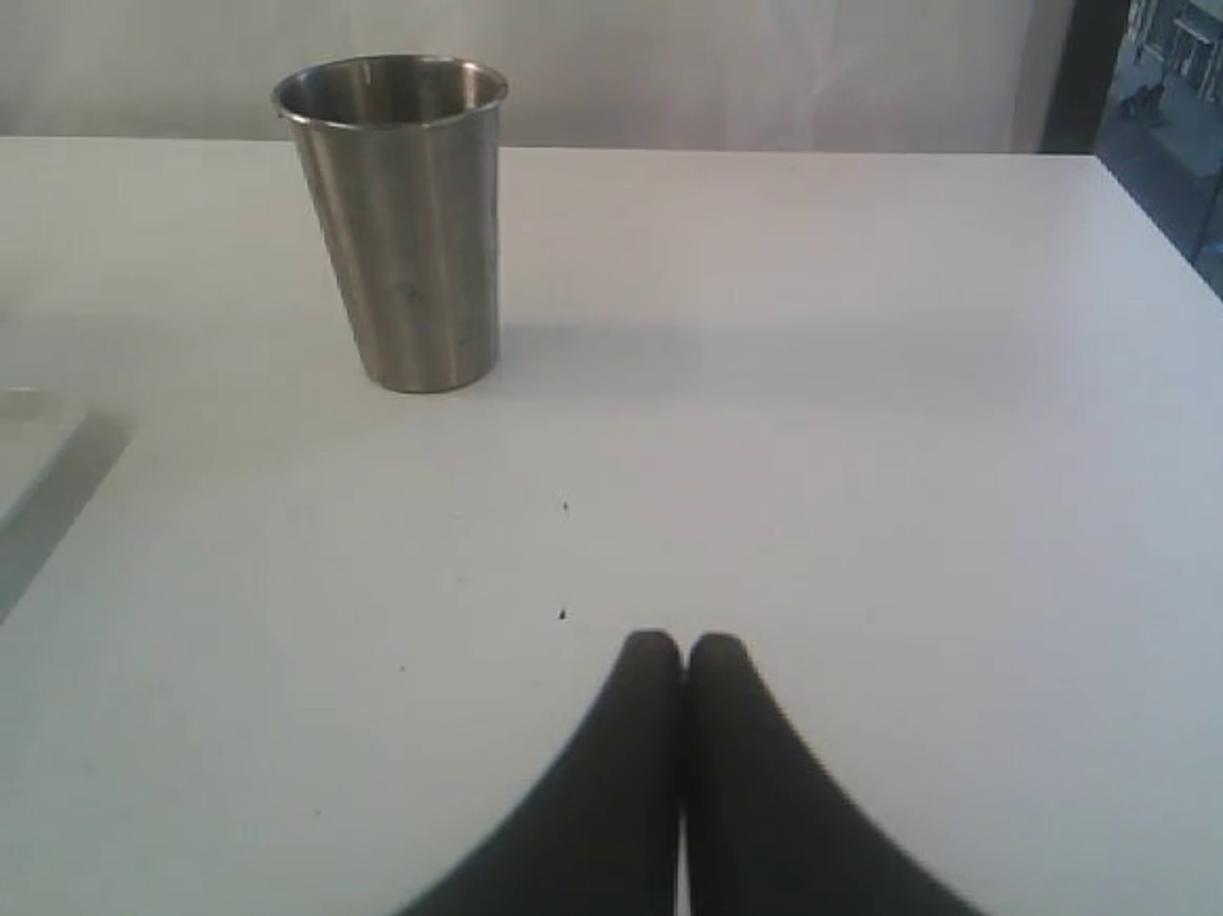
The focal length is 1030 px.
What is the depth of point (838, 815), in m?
0.080
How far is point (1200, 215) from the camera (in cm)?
243.3
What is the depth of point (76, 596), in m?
0.354
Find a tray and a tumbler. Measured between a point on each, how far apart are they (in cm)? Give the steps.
Tray: at (34, 495), depth ≈ 40.0 cm
Tumbler: at (403, 220), depth ≈ 39.8 cm
Gap across the image ≈ 17.5 cm
Depth gap = 40.0 - 39.8 = 0.2 cm
Straight-line distance = √(gap across the image² + depth gap²) = √(17.5² + 0.2²) = 17.5 cm
